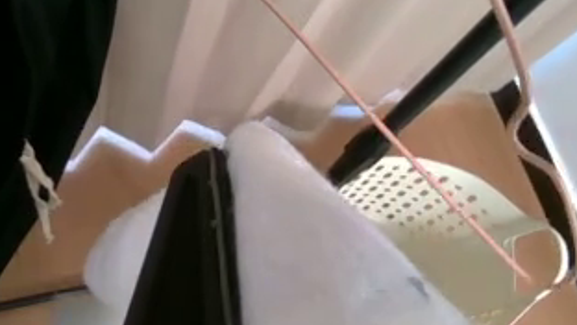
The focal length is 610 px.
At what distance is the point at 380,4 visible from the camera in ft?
3.897

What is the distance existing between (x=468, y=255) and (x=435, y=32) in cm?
47.9

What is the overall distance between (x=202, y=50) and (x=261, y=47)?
0.114 meters

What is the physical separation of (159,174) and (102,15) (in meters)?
0.957

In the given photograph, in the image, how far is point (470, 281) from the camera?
1.319m

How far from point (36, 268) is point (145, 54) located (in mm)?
523

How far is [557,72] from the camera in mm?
1634

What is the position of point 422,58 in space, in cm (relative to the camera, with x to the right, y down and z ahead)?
(29.8, -23.7, 146.8)

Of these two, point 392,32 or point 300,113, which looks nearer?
point 392,32

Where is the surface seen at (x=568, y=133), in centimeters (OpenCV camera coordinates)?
(68.0, -6.7, 163.2)

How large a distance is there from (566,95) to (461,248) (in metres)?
0.528

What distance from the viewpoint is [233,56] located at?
122.7 centimetres

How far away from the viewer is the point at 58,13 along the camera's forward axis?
1.367 ft

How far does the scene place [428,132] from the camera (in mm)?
1739

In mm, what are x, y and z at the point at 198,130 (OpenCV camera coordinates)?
(-222, -80, 1486)

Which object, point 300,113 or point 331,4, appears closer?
point 331,4

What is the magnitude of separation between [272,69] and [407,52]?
1.109ft

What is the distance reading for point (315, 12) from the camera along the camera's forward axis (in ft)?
3.678

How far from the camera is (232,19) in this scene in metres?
1.137

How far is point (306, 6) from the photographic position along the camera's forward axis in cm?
108.9
